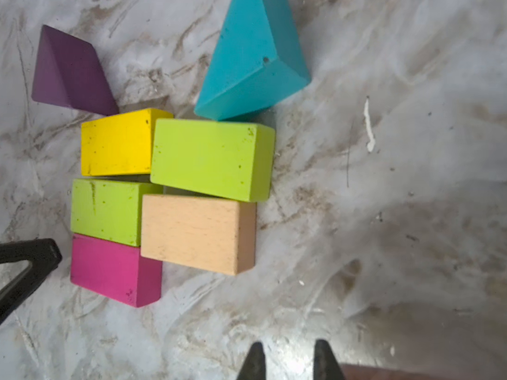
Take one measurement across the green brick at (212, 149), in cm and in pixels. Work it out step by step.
Real size: about 2.9 cm
Edge pixels: (208, 194), (216, 122)
Apparent size = sqrt((216 - 208)^2 + (194 - 122)^2) = 72 px
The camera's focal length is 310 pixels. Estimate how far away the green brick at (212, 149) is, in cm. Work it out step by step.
Distance from the camera = focal length * real size / apparent size = 310 * 2.9 / 72 = 12.5 cm
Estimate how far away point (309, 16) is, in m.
0.130
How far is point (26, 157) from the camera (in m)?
0.241
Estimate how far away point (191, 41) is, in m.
0.161
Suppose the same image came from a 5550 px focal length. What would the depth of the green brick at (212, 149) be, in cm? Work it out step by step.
Distance from the camera = focal length * real size / apparent size = 5550 * 2.9 / 72 = 223.5 cm
